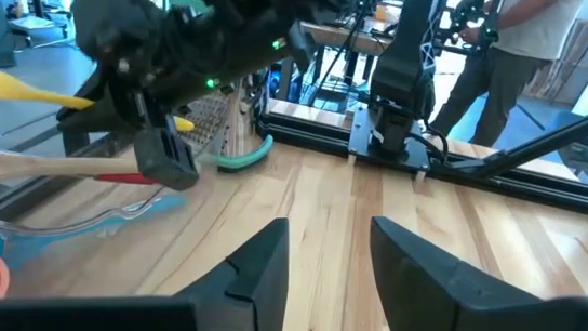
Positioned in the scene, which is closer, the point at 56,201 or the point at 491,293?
the point at 491,293

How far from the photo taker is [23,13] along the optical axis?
3409mm

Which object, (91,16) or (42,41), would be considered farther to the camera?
(42,41)

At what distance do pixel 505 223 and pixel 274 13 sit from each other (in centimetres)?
40.7

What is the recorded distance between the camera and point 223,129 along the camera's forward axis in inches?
17.90

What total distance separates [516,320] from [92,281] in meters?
0.323

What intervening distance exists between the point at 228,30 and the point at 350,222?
10.10 inches

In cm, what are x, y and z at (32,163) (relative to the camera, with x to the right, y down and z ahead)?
(-20.4, -0.1, 27.5)

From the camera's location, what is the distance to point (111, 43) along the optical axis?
21.2cm

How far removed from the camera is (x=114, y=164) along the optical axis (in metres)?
0.337

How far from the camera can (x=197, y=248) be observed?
340 millimetres

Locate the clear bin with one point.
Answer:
(83, 228)

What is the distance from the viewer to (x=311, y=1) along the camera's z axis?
0.261 meters

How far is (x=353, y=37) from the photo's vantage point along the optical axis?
1.652 m

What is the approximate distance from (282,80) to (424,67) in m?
1.616

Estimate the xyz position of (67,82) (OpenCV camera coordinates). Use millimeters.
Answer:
(-1768, -646, 2759)

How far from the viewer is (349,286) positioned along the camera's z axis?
1.072ft

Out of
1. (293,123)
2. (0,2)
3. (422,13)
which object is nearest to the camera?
(422,13)
